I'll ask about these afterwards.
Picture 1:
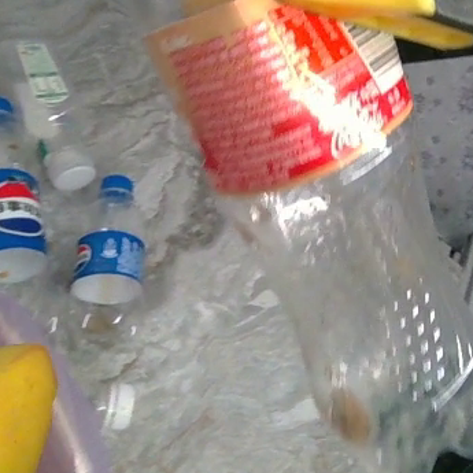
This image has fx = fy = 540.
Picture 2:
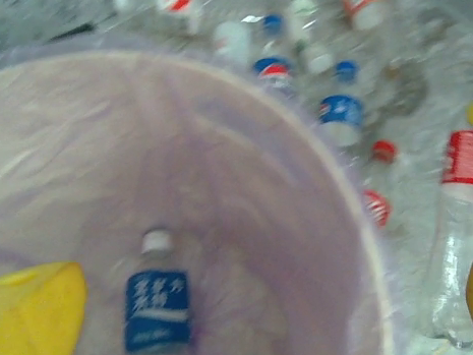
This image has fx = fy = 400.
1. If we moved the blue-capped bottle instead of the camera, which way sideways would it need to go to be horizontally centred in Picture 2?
Left
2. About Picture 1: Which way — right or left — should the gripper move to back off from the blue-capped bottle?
Right
